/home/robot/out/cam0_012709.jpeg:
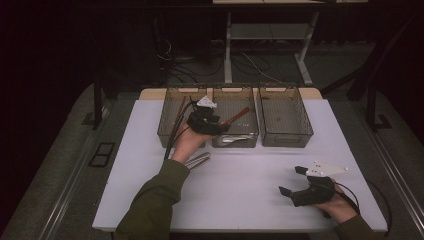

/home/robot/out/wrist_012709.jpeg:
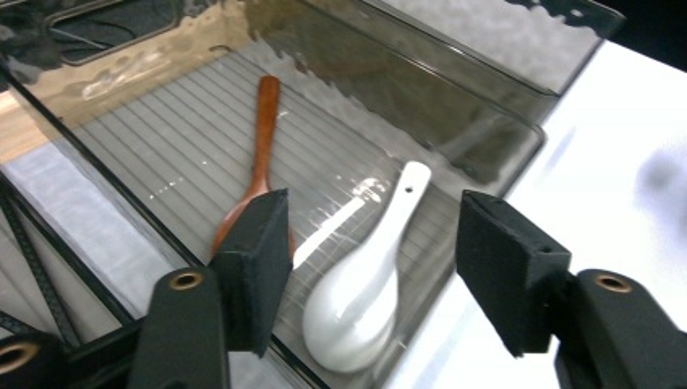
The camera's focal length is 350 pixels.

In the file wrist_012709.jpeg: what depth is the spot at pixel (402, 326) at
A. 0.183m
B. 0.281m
A.
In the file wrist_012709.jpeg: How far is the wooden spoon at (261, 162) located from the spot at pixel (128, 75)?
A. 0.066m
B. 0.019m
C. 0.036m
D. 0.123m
D.
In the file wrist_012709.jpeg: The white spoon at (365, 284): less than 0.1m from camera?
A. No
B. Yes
A.
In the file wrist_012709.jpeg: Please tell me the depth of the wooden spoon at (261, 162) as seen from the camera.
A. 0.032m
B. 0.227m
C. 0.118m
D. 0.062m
B.
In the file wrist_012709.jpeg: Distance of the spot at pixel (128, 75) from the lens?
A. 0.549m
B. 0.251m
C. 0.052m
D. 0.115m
B.
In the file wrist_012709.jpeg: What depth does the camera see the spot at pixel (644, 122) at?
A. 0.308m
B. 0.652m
A.
